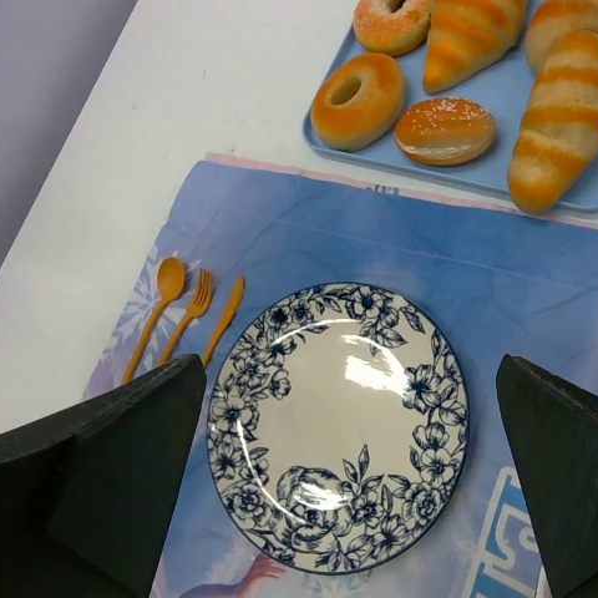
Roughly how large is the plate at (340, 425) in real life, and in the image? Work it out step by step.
Actual span ≈ 21.4 cm
Edge pixels: (338, 283), (338, 573)
Apparent span = 573 - 283 = 290 px
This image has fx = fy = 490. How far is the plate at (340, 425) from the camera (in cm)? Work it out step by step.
Depth = focal length * actual span / apparent span = 490 * 21.4 / 290 = 36.2 cm
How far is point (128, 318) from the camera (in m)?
0.511
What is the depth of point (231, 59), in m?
0.583
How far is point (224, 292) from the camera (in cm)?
47.4
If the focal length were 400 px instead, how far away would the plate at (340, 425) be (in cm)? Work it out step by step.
Depth = focal length * actual span / apparent span = 400 * 21.4 / 290 = 29.5 cm
